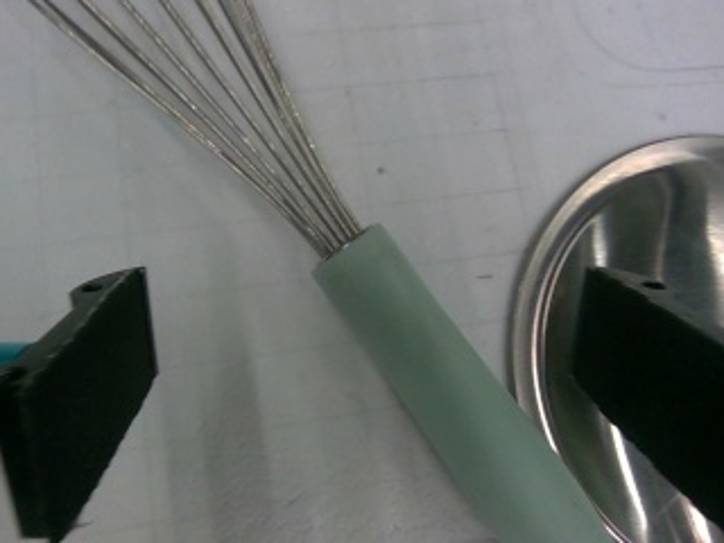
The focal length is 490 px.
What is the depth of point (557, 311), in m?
0.143
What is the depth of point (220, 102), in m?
0.149
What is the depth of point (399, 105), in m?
0.154
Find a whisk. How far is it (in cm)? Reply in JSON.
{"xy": [188, 50], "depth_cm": 15.1}
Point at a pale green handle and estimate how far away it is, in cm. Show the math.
Pixel: (519, 485)
Edges: (424, 433), (495, 380)
Apparent size = √((495 - 424)² + (433 - 380)²) = 89 px
Actual size ≈ 2.2 cm
Depth = focal length · actual size / apparent size = 490 · 2.2 / 89 = 12.1 cm
